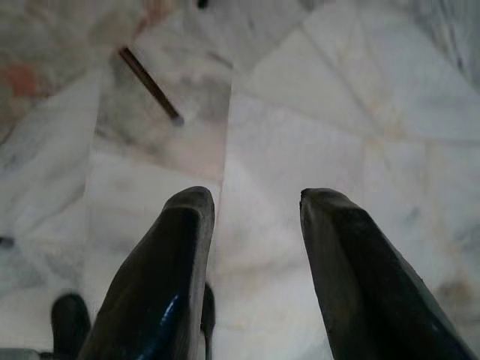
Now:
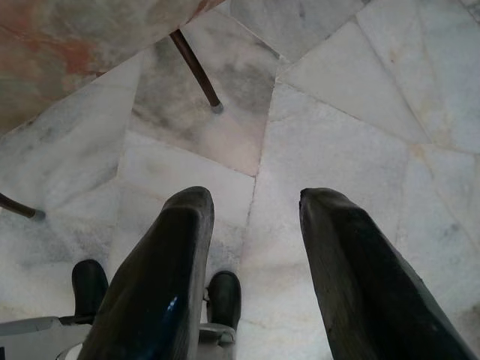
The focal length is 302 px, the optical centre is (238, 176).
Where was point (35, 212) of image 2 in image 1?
[3, 240]
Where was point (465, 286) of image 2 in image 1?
[430, 268]
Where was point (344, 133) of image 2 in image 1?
[302, 133]
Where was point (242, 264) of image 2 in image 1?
[215, 270]
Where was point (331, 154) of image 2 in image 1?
[292, 154]
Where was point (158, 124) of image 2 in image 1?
[122, 142]
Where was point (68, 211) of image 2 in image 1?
[37, 236]
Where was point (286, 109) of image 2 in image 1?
[245, 115]
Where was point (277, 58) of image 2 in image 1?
[231, 67]
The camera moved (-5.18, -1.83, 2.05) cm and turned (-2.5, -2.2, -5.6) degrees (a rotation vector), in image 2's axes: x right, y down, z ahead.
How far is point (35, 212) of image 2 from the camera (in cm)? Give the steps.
In image 1: (3, 240)
Lens distortion: small
Without the rotation = (3, 240) rotated by (2.5, 2.2, 5.6) degrees = (18, 203)
Parallax in x = 18 - 35 = -17 px
Pixels from centre = 18 - 238 = -220 px
Depth = (focal length * move right - pixels from centre * move ahead) / parallax = (302 * (-5.18) - (-220) * 2.05) / (-17) = (-1564.36 - (-451)) / (-17) = -1113.36 / (-17) = 65.5 cm
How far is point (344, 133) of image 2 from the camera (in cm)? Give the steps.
In image 1: (302, 133)
Lens distortion: small
Without the rotation = (302, 133) rotated by (2.5, 2.2, 5.6) degrees = (319, 126)
Parallax in x = 319 - 344 = -25 px
Pixels from centre = 319 - 238 = 81 px
Depth = (focal length * move right - pixels from centre * move ahead) / parallax = (302 * (-5.18) - 81 * 2.05) / (-25) = (-1564.36 - 166.05) / (-25) = -1730.41 / (-25) = 69.2 cm
